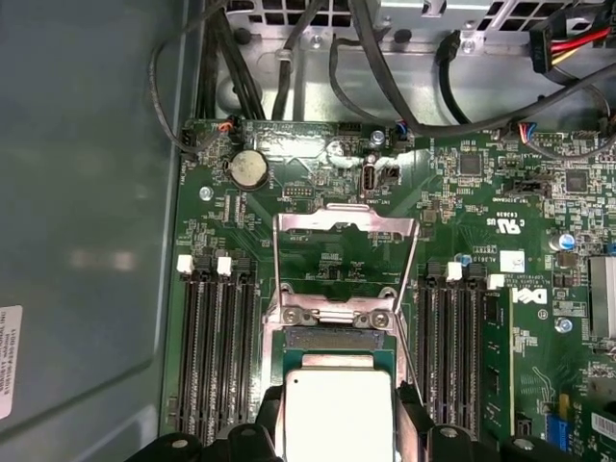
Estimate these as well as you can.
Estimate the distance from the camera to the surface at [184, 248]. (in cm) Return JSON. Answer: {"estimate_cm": 21.0}
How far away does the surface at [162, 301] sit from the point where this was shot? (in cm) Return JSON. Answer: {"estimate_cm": 20.1}
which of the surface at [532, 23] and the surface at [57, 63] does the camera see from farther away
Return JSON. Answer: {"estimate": "surface at [532, 23]"}
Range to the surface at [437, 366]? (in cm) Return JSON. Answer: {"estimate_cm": 19.7}
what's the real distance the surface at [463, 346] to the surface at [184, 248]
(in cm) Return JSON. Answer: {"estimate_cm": 15.8}
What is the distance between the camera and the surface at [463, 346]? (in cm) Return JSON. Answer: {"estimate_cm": 19.7}
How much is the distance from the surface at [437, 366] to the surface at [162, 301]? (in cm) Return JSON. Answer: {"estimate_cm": 14.8}
